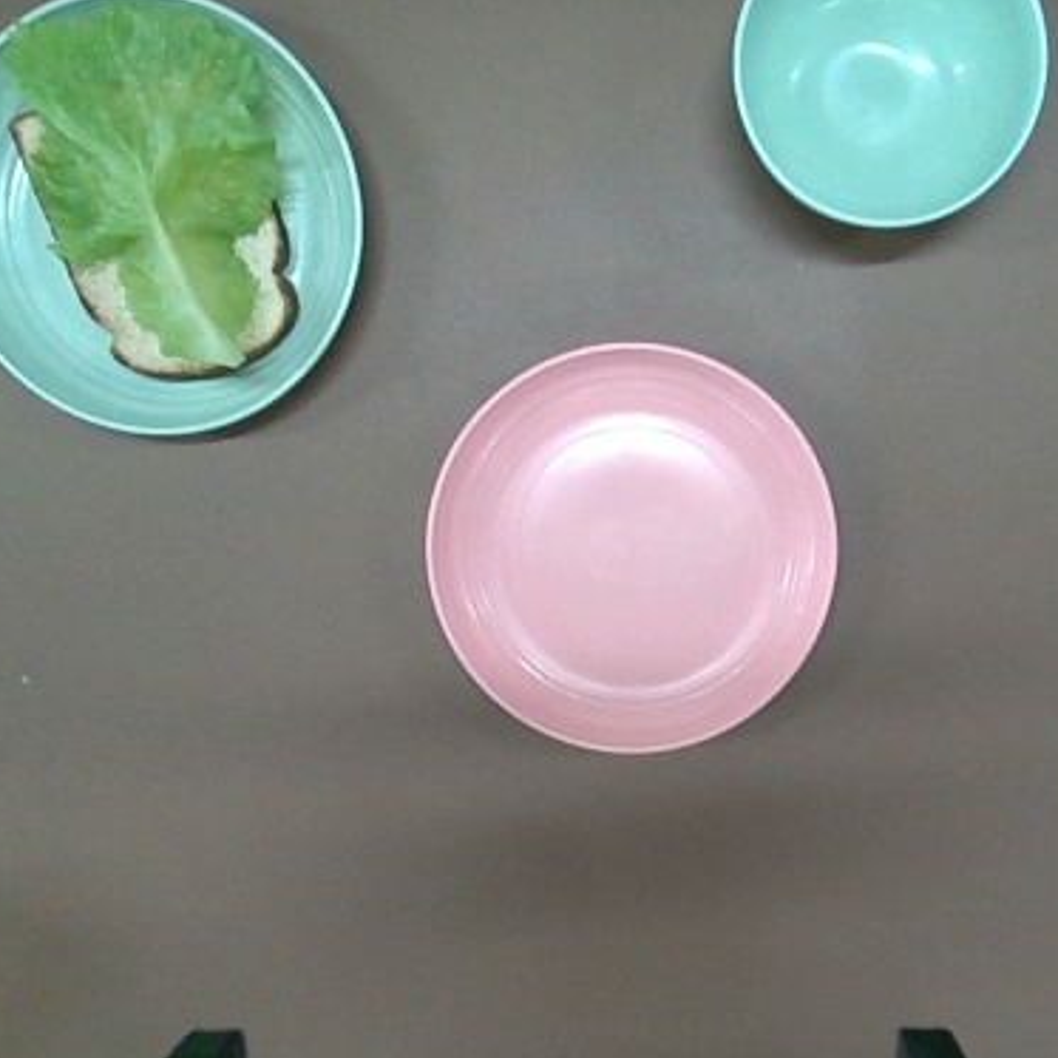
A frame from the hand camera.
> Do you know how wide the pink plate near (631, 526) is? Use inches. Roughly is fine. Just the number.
8
